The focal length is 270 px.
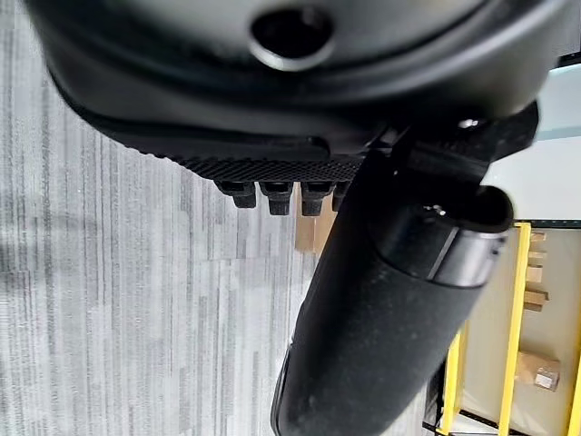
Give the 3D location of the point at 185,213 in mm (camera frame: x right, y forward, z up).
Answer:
(-255, 598, 36)

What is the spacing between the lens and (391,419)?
0.097 m

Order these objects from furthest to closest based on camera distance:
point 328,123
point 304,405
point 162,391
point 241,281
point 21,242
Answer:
1. point 241,281
2. point 162,391
3. point 21,242
4. point 304,405
5. point 328,123

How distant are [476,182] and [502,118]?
0.052ft

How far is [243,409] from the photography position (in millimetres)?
773

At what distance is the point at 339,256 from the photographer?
89 mm

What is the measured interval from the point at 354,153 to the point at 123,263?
0.572 metres

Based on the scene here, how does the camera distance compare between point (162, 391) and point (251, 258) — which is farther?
point (251, 258)

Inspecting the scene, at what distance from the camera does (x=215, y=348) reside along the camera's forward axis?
26.99 inches

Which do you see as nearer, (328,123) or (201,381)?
(328,123)

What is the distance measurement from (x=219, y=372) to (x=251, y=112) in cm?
77.8

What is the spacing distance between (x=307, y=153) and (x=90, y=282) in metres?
0.564

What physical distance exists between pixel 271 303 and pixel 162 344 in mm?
311

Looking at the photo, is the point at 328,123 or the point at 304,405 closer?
the point at 328,123

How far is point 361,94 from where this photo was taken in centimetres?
5.6

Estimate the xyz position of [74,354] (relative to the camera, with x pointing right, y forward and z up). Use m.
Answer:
(-0.392, 0.471, -0.214)

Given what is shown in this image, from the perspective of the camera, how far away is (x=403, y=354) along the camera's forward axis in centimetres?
8.8

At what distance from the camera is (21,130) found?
1.317 ft

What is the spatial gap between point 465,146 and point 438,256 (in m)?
0.028

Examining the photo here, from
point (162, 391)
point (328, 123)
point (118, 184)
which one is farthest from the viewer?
point (162, 391)

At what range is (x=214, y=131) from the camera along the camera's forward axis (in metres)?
0.066

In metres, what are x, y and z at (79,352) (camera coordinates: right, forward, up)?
(-0.388, 0.476, -0.213)

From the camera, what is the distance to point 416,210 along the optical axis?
0.229ft
